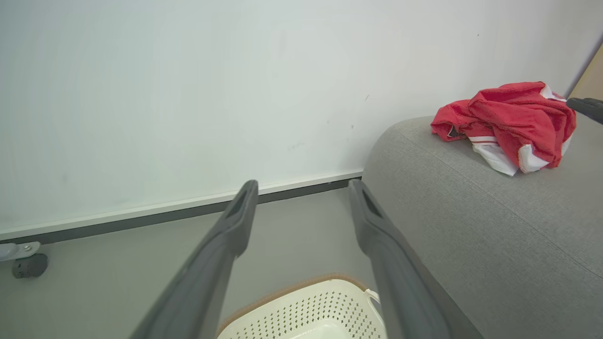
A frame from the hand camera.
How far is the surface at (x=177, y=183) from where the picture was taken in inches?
23 inches.
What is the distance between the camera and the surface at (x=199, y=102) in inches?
20 inches.
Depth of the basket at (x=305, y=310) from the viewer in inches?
17 inches.
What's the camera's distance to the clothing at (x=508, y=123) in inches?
15 inches.
